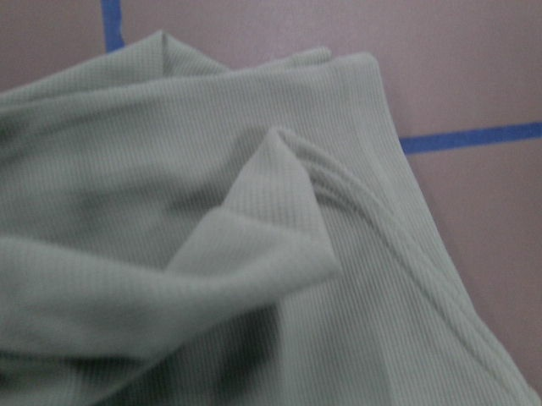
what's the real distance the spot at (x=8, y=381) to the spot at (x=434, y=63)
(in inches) around 10.5 in
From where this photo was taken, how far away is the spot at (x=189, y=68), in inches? around 8.1 in
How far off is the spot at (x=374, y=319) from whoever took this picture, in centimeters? around 18.1 cm
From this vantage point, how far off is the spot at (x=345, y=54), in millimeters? around 226 mm
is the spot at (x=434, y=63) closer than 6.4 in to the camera no
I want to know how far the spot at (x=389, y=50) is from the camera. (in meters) around 0.231 m
